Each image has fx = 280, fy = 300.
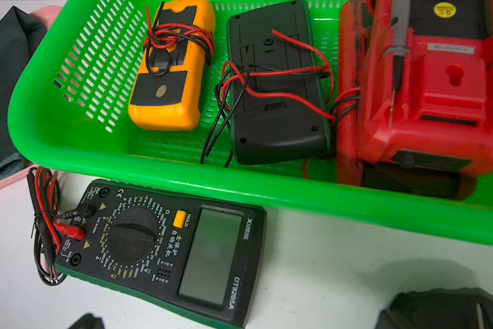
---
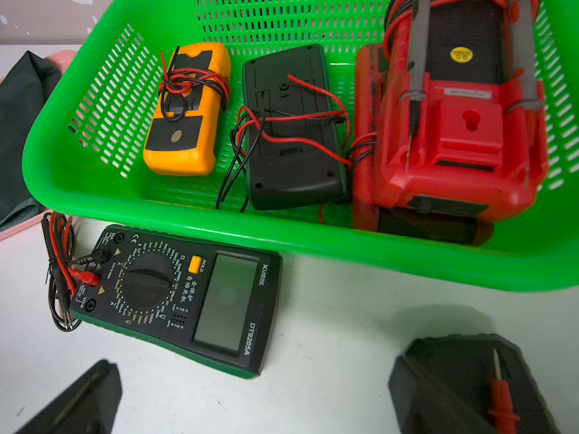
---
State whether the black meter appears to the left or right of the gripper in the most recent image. Left
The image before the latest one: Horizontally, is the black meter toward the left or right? Left
